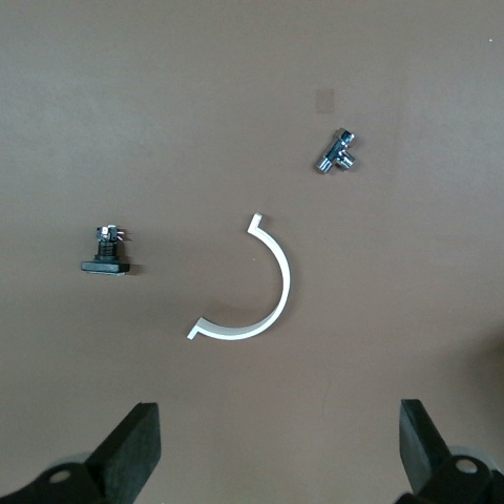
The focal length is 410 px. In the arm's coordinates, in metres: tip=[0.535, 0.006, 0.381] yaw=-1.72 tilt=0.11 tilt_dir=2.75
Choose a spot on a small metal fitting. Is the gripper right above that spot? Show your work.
Small metal fitting: at (336, 154)
Spot straight below the gripper: (307, 247)
Offset right in the image: about 0.040 m
Offset up in the image: about 0.118 m
Image right, in the arm's axes = (cos(yaw), sin(yaw)) = (cos(-1.72), sin(-1.72)) = (-0.149, -0.989)
Image up, in the arm's axes = (-sin(yaw), cos(yaw)) = (0.989, -0.149)
Move = offset right * image right + offset up * image up = 0.040 * (-0.149, -0.989) + 0.118 * (0.989, -0.149) = (0.111, -0.057) m
Target = tip + move = (0.535, 0.006) + (0.111, -0.057) = (0.646, -0.051) m
Distance to move = sqrt(0.111^2 + (-0.057)^2) = 0.125 m
Lined up (within 0.02 m)? 0.125 >= 0.02, so no
